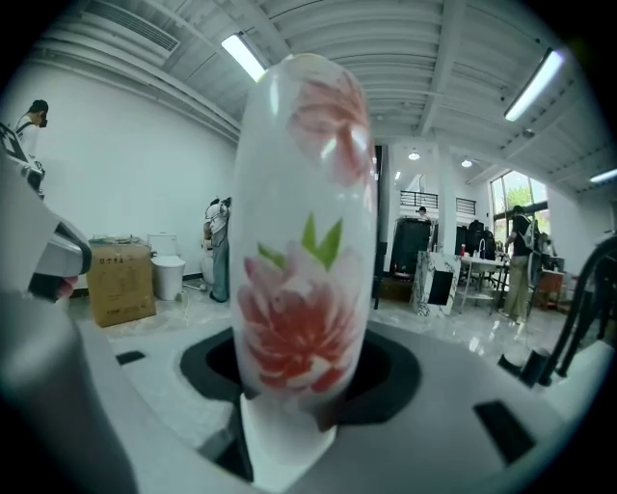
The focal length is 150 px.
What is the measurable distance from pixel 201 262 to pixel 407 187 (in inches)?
356.69

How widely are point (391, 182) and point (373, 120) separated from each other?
1.154 metres

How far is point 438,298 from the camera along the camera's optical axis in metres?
1.459

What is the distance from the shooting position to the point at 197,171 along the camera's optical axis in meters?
1.932

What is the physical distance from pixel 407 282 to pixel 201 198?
12.125 ft

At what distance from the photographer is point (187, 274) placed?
1.982 m

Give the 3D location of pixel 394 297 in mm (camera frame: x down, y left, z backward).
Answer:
(821, -1386, -2064)

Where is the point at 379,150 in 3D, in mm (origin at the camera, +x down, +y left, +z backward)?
(-1986, -1471, -2517)

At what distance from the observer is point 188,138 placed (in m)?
1.629

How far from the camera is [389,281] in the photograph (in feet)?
7.067

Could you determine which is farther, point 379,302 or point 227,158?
point 227,158

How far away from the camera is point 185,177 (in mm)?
1776

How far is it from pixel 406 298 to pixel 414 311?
14.32 inches

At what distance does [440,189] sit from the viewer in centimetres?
189.0

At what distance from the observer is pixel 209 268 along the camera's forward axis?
2.032 m

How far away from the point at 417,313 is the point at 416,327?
385mm

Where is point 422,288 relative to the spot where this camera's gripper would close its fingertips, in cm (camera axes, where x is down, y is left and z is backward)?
(49.5, -151.3, -148.4)

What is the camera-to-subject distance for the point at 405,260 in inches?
87.25

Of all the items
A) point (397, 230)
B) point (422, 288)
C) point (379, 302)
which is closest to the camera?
point (422, 288)

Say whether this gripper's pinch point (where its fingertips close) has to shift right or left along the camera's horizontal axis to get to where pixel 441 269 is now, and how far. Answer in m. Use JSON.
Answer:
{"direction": "right", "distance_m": 1.695}

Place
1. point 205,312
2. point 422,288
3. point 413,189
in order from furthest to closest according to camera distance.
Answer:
1. point 413,189
2. point 422,288
3. point 205,312

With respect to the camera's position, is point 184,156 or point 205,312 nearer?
point 205,312

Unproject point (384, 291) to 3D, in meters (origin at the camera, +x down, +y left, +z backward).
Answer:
(0.724, -1.209, -2.111)

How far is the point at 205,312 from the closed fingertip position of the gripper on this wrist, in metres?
1.731

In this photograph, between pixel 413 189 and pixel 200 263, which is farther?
pixel 413 189

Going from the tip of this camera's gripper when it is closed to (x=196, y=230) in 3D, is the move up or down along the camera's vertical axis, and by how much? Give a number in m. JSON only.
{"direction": "up", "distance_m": 0.325}

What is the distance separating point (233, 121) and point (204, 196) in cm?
135.7
